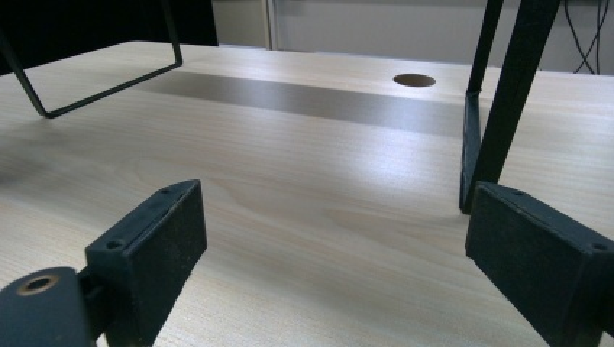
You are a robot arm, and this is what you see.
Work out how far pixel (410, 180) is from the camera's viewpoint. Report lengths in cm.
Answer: approx. 26.2 cm
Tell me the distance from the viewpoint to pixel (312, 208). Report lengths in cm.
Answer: approx. 23.4 cm
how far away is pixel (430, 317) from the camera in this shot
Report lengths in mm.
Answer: approx. 160 mm
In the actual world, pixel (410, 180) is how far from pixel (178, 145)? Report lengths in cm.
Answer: approx. 22.7 cm
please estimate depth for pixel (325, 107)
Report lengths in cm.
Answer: approx. 39.1 cm
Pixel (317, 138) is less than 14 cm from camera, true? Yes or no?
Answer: no
